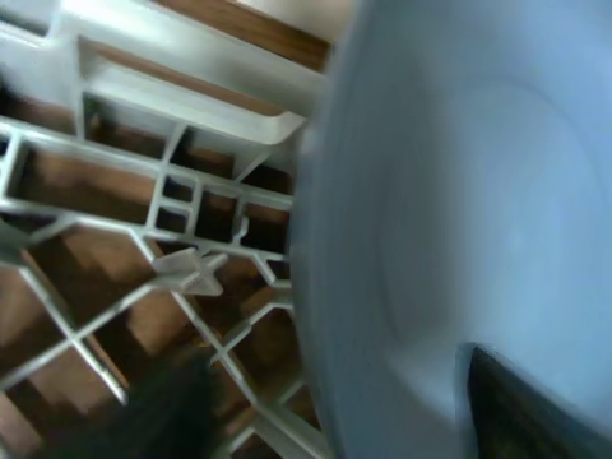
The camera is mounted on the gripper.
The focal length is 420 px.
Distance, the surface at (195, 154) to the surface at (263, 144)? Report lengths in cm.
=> 4.7 centimetres
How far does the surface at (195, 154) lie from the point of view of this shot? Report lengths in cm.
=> 18.0 centimetres
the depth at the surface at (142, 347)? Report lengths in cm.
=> 17.5 centimetres
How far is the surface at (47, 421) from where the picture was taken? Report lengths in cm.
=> 16.0 centimetres
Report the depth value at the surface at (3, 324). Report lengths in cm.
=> 15.6 centimetres
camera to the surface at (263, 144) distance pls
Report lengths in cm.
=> 14.6 centimetres
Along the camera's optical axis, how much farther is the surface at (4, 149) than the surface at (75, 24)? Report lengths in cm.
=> 5.6 centimetres
